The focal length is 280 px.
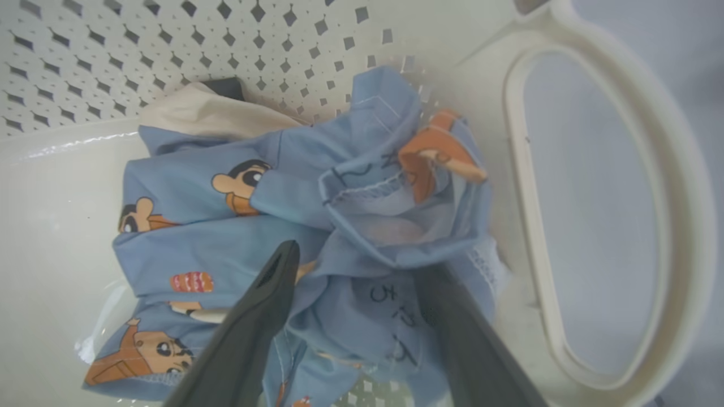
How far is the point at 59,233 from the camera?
0.472 feet

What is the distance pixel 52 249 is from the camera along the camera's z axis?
5.64 inches

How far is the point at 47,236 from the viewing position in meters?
0.14

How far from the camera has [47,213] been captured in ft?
0.46

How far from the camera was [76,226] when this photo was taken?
0.486 ft

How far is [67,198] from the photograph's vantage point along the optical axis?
5.66 inches

